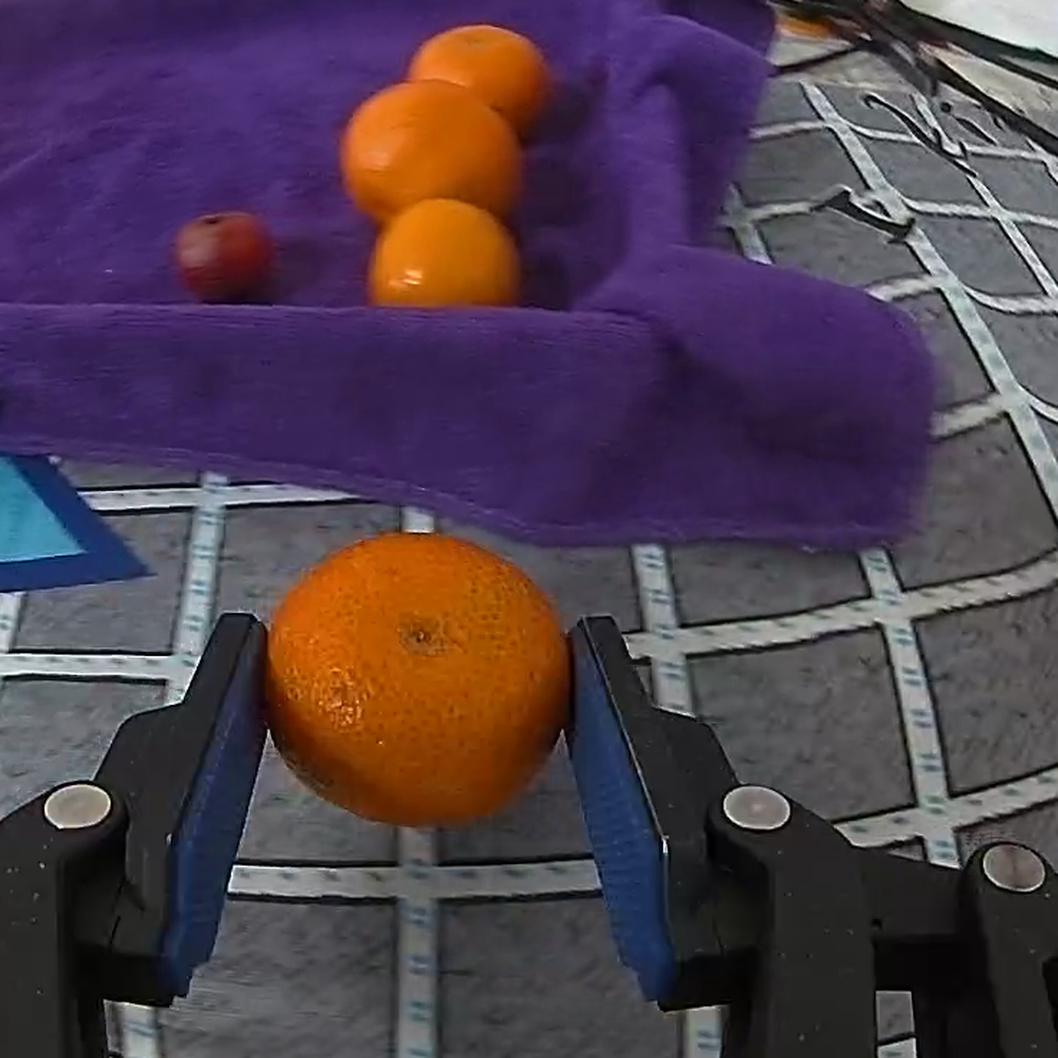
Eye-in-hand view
When the small red fruit at 220,250 is spotted before the larger orange at 418,658 during a straight side-to-side glance across the photo, toward which side, right or left, is the glance moving? Right.
Suppose the image is mirrored across its vertical midline. Is the small red fruit at 220,250 then left or right of centre? Right.
